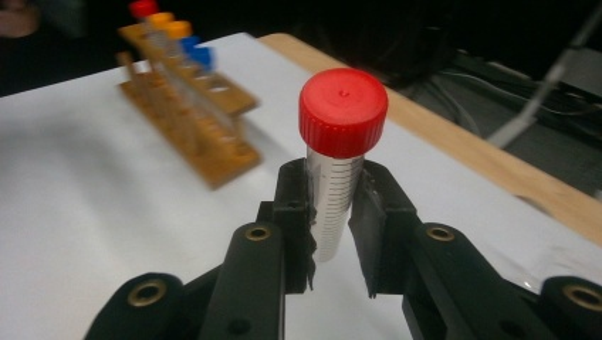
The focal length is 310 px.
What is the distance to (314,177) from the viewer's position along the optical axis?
0.273ft

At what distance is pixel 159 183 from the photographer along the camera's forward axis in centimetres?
32.6

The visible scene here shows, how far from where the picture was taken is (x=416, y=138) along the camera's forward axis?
15.83 inches

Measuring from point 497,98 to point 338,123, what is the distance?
6.417 feet

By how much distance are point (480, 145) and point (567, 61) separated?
124.2 centimetres

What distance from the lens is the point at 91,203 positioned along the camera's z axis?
11.91 inches

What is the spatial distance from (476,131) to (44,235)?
160.0 centimetres

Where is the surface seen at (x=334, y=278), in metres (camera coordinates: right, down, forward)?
(0.029, 0.093, 0.263)

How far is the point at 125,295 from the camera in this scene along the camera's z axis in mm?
55

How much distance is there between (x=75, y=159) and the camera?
1.122ft

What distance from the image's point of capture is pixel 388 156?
375 mm

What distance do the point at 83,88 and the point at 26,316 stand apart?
324 millimetres

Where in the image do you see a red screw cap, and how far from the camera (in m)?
(342,114), 0.062 m

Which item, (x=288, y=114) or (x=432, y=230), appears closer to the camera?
(x=432, y=230)

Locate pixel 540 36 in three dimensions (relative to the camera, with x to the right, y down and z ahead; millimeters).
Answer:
(1298, -724, 1658)

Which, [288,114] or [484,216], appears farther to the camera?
[288,114]

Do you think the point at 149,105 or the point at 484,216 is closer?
the point at 484,216

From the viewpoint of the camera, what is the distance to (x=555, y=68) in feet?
4.21
